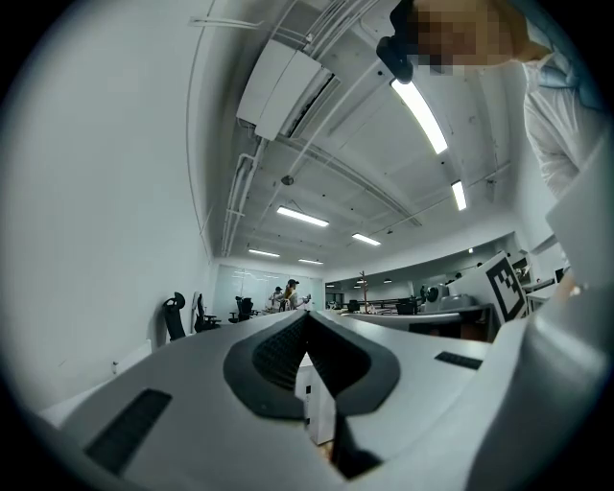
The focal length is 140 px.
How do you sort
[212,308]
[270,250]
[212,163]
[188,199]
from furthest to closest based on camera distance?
[270,250] → [212,308] → [212,163] → [188,199]

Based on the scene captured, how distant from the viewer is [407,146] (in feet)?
6.660

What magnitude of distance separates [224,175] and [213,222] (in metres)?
1.220

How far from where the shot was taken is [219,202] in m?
3.140

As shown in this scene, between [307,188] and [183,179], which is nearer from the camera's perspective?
[183,179]

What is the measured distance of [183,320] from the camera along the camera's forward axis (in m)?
1.718

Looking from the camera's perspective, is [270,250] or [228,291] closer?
[228,291]

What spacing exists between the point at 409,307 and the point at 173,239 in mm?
4894

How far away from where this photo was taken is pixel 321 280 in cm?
541.9

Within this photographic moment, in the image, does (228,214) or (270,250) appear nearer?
(228,214)

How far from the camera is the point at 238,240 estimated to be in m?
5.243

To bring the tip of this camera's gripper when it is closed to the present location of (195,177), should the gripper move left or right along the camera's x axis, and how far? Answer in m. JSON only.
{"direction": "left", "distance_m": 1.221}

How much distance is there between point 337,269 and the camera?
17.870 ft

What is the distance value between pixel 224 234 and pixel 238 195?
171.4 cm

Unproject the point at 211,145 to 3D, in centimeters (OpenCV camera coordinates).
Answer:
(-115.6, -116.4, 135.2)

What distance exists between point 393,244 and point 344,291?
8.010 ft

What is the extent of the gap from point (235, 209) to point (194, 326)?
273.2 cm

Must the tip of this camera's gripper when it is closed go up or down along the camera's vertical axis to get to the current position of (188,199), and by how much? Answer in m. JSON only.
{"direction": "up", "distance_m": 0.510}

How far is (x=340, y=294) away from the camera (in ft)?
16.062

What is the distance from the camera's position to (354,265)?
526.3cm

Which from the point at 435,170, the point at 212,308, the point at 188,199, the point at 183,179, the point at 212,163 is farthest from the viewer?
the point at 212,308

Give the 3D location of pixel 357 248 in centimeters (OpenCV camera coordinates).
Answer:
(191.8, 26.5, 544.5)

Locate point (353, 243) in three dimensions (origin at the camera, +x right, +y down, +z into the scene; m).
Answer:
(1.805, 0.041, 5.582)

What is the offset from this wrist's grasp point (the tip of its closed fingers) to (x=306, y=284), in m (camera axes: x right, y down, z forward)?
(-0.061, 1.496, 5.047)

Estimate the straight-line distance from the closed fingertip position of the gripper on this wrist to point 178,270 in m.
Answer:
2.074

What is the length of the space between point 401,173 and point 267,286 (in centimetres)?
517.9

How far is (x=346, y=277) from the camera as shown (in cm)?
505.0
